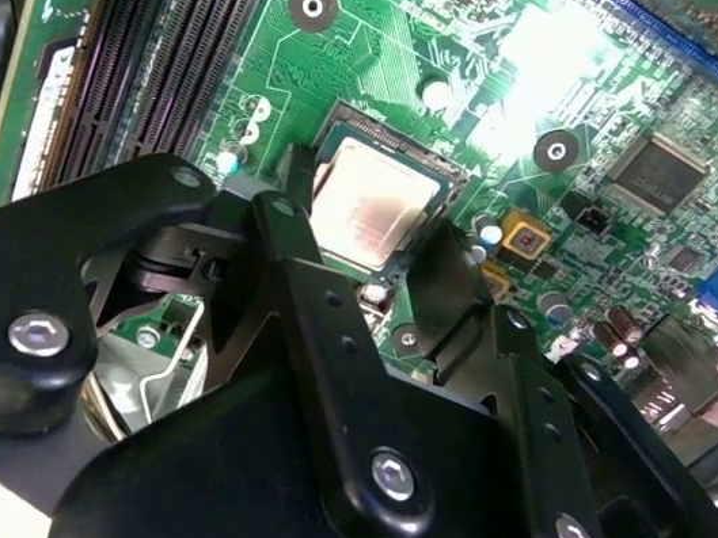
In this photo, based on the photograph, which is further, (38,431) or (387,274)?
(387,274)

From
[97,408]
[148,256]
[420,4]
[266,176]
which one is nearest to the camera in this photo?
[148,256]

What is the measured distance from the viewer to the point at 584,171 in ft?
0.497

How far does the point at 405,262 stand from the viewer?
16.1 cm

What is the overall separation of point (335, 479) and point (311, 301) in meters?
0.030

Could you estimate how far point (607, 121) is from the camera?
144 mm

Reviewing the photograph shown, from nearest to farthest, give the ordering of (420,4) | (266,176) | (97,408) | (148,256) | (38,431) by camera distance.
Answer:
(38,431)
(148,256)
(420,4)
(266,176)
(97,408)

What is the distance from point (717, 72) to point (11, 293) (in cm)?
15.1

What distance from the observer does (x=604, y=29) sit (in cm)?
13.2

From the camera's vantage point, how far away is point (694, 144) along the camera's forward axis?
14.7cm

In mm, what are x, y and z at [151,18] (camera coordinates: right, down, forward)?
(-51, -62, 126)

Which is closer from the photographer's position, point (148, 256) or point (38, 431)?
point (38, 431)

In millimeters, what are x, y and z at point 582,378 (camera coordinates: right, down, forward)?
(48, 24, 119)

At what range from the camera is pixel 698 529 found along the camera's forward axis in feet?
0.304

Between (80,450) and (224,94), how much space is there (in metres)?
0.102

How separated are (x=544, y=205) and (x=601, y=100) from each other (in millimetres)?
32

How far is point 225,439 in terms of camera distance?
2.58 inches

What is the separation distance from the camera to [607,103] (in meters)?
0.142

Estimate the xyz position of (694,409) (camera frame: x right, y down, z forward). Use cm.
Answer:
(9.3, 3.9, 15.3)

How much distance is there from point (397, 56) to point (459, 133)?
2.7cm

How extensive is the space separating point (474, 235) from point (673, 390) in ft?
0.246

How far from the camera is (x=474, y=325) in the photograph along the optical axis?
12.2 centimetres

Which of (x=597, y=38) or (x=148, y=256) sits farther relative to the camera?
(x=597, y=38)
